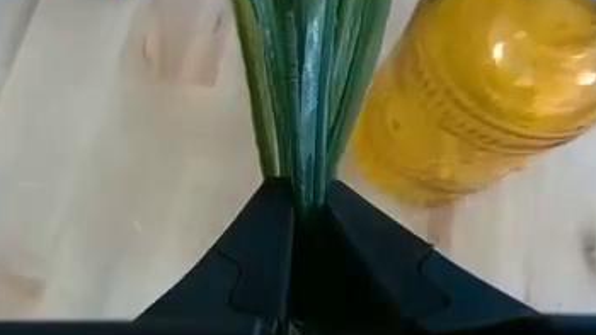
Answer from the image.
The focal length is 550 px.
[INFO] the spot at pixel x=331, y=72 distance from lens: 10.0 centimetres
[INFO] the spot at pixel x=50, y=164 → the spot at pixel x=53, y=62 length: 4.7 centimetres
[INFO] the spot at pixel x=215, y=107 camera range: 23.8 centimetres
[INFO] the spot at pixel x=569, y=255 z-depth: 24.5 centimetres
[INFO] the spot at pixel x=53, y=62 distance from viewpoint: 23.2 centimetres
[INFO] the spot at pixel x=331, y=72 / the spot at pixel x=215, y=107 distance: 14.5 centimetres
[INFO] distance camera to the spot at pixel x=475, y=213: 24.4 centimetres
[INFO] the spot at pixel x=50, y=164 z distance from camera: 21.9 centimetres
